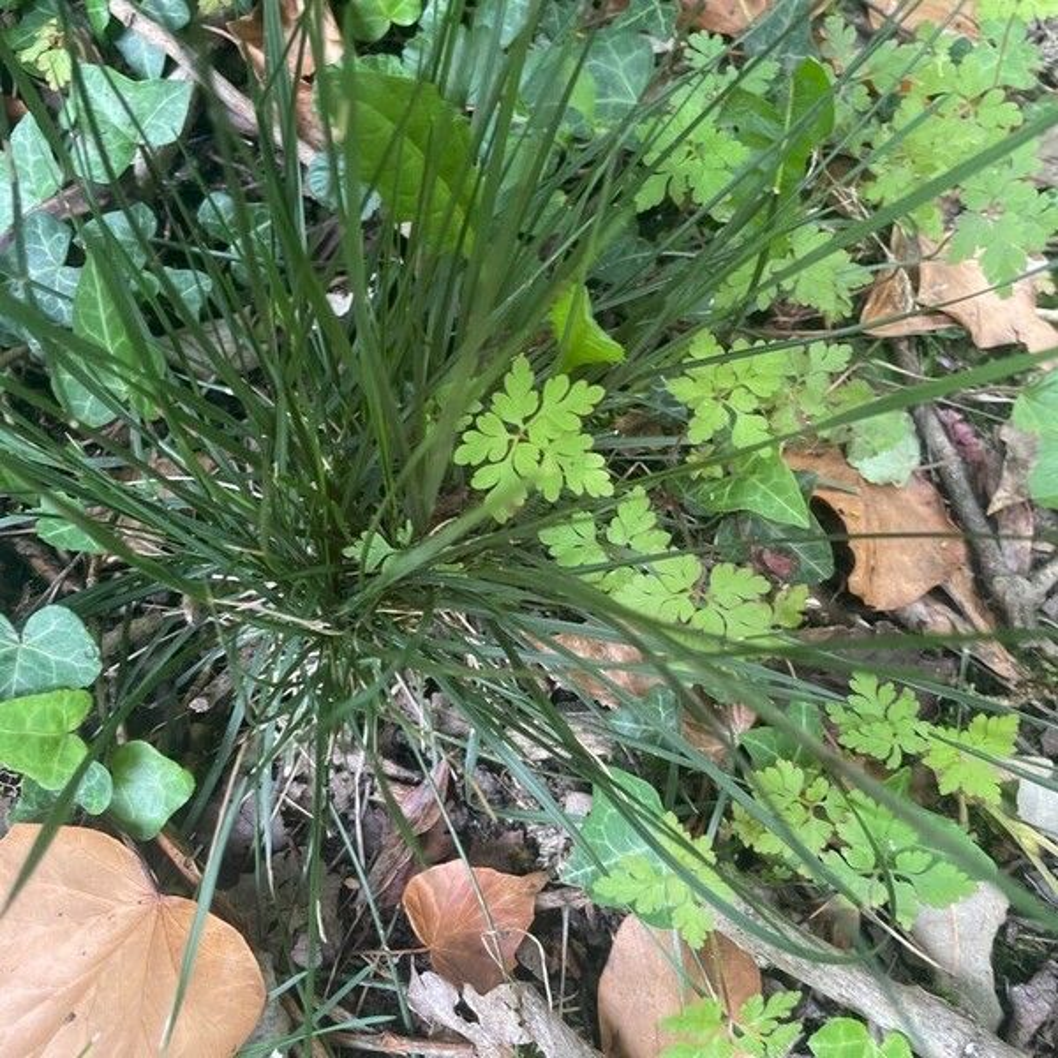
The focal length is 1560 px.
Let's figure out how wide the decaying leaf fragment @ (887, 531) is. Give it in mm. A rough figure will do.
A grasp on the decaying leaf fragment @ (887, 531) requires a jaw opening of about 47 millimeters.

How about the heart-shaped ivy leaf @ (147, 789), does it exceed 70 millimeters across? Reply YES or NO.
NO

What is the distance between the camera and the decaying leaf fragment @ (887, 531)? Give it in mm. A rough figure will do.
Along the camera's viewing axis, the decaying leaf fragment @ (887, 531) is 601 millimeters out.

